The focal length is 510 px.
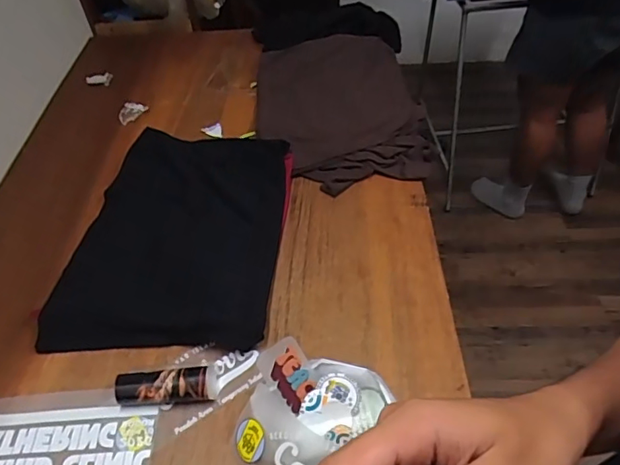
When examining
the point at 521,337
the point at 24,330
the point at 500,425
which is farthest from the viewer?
the point at 521,337

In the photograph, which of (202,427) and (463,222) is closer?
(202,427)

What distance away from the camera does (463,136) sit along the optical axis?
2.229 m

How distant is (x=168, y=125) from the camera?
1.207m

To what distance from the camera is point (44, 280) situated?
0.902 meters

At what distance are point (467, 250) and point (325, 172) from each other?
1.071 metres

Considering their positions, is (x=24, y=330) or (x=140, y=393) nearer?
(x=140, y=393)

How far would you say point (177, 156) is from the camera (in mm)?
1032

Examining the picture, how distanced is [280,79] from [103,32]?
0.617 m

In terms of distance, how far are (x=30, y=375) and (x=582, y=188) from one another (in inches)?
80.25

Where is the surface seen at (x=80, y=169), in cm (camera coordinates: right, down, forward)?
(-50.3, -13.8, 112.2)

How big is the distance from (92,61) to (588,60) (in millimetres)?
1455

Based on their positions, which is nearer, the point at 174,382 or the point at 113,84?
the point at 174,382

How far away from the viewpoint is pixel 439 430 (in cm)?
21.2

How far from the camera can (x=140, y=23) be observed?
1.496 meters

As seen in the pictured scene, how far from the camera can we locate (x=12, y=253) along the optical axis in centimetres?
96.4

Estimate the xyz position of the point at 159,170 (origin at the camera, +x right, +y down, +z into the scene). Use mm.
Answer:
(-294, -122, 1001)

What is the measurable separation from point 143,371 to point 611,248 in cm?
184.0

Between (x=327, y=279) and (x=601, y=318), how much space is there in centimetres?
130.0

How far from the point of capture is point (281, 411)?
26.93 inches

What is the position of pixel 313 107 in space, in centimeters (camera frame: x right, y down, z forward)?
(0.8, -30.3, 124.4)

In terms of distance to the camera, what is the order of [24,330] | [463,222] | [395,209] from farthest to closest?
[463,222], [395,209], [24,330]

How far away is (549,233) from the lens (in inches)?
79.37
